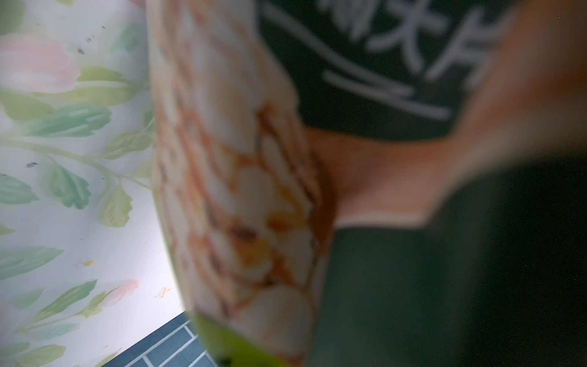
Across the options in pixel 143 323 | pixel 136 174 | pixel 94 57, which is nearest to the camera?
pixel 94 57

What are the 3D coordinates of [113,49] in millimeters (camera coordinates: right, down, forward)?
(-136, -97, 153)

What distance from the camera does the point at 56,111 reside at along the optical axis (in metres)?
0.146

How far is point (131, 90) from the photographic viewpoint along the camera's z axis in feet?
0.574

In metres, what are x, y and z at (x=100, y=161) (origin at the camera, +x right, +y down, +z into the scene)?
(-0.176, -0.023, 0.185)

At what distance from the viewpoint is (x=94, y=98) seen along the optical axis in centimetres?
15.9

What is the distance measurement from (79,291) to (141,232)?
0.085 m

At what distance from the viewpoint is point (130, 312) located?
34.1cm

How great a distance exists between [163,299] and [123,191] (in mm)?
280

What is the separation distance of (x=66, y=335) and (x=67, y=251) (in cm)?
14.4

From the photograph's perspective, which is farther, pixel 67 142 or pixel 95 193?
pixel 95 193

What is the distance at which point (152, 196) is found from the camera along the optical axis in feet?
0.817

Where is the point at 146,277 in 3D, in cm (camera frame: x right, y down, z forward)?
(-23.6, 12.9, 32.6)

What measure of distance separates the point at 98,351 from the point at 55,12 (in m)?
0.441

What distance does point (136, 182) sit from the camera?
0.224m

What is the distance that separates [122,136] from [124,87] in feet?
0.136

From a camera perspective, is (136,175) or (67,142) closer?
(67,142)

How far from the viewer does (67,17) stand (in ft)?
0.422

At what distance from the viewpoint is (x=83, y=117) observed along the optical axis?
160 mm

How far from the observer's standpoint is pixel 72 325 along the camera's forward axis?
262 mm

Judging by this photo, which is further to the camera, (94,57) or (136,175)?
(136,175)

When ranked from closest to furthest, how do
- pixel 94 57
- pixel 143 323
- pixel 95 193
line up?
pixel 94 57 → pixel 95 193 → pixel 143 323
